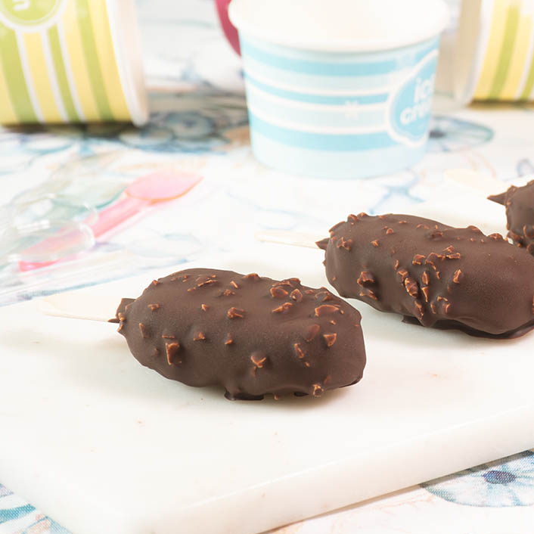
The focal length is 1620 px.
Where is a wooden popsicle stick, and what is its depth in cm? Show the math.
Position in the image: (81, 306)
Endpoints: (38, 305), (118, 306)
Apparent size = sqrt((118 - 38)^2 + (306 - 305)^2) = 80 px
Actual size ≈ 2.5 cm
Depth = focal length * actual size / apparent size = 1620 * 2.5 / 80 = 50.6 cm
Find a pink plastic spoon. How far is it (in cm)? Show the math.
Position in the image: (133, 205)
Endpoints: (19, 268), (195, 174)
Apparent size = sqrt((195 - 19)^2 + (268 - 174)^2) = 200 px
Actual size ≈ 8.0 cm
Depth = focal length * actual size / apparent size = 1620 * 8.0 / 200 = 64.8 cm
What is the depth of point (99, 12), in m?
0.641
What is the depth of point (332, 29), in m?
0.686
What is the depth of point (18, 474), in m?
0.457
